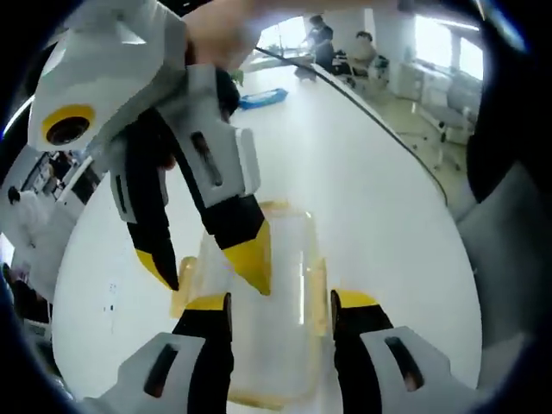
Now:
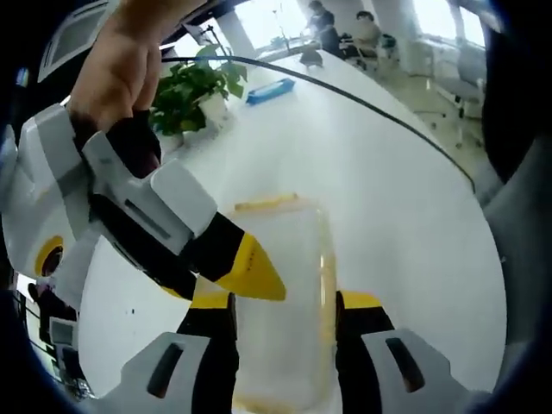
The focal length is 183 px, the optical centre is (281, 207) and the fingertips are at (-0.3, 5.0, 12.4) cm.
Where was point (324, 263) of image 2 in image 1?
[313, 264]
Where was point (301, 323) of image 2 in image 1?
[288, 319]
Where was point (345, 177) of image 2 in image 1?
[331, 188]
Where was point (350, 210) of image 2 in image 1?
[335, 218]
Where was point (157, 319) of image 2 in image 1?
[139, 317]
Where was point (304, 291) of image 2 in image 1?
[291, 291]
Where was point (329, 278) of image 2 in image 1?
[319, 278]
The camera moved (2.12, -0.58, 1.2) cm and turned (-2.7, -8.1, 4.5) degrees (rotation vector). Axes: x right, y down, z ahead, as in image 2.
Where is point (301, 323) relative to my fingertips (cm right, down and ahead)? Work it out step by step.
Match in image 1: (288, 319)
Lens distortion: large, but it mostly cancels out here
With the camera's turn undone = (288, 319) rotated by (2.7, 8.1, -4.5) degrees = (322, 308)
Disparity in x = 322 − 301 = 21 px
Pixels from centre = 322 − 281 = 41 px
Depth = (focal length × move right − pixels from centre × move ahead) / disparity = (183 × 2.12 − 41 × 1.2) / 21 = (387.96 − 49.2) / 21 = 338.76 / 21 = 16.1 cm
Right of the camera ≈ 2.1 cm
Down from the camera ≈ 12.0 cm
From the fingertips = (right, down, depth) − fingertips = (2.1, 12.0, 16.1) − (-0.3, 5.0, 12.4) = (2.4, 7.0, 3.7) cm
Would the fingertips close on that exact spot? no
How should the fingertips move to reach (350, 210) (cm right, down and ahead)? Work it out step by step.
Match in image 1: (335, 218)
Lens distortion: too large to triangulate
Estimated depth ≈ 21.3 cm
Right of the camera ≈ 8.4 cm
Down from the camera ≈ 0.3 cm
From the fingertips = (right, down, depth) − fingertips = (8.4, 0.3, 21.3) − (-0.3, 5.0, 12.4) = (8.7, -4.7, 8.9) cm
Would the fingertips close on that exact spot? no
